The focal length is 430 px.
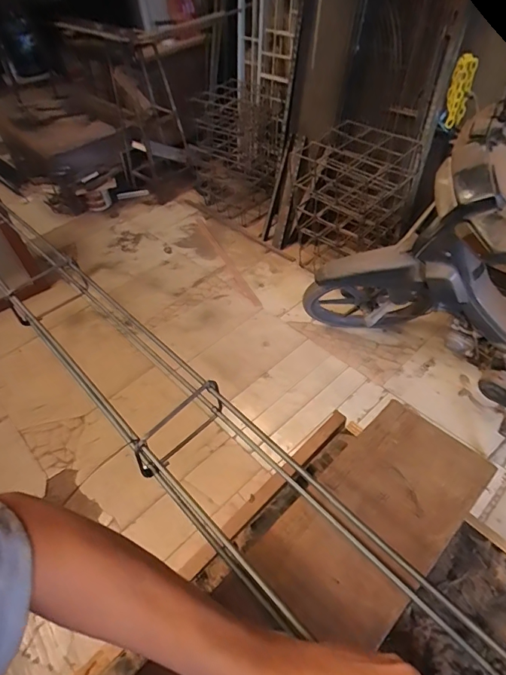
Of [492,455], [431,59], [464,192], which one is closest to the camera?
[464,192]

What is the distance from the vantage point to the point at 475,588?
51.4 cm

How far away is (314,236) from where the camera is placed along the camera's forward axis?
7.561ft

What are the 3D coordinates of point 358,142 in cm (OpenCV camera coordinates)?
(53.6, -98.7, 215.8)

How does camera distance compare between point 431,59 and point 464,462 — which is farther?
point 431,59

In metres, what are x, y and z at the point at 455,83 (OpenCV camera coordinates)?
(0.736, -0.921, 1.544)

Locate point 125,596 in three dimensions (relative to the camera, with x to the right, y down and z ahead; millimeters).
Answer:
(-86, 173, 286)

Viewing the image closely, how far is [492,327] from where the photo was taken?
1405 mm

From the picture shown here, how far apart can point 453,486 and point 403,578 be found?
11.2 cm

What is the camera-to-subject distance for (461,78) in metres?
1.54

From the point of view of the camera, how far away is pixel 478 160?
1.06 metres

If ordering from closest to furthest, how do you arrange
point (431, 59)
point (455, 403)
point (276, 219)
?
point (455, 403) → point (431, 59) → point (276, 219)

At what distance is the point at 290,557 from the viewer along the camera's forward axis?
0.42 metres

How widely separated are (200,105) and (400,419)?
260.4cm

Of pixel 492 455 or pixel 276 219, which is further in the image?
pixel 276 219

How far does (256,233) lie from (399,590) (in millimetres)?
2430

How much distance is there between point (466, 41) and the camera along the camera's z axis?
6.035ft

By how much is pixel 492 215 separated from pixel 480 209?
0.106ft

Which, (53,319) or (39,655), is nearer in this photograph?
(39,655)

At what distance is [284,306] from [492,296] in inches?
40.31

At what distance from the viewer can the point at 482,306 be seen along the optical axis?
1.39 m

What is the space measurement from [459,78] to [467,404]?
1.24 meters

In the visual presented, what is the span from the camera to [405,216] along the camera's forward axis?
7.324 ft
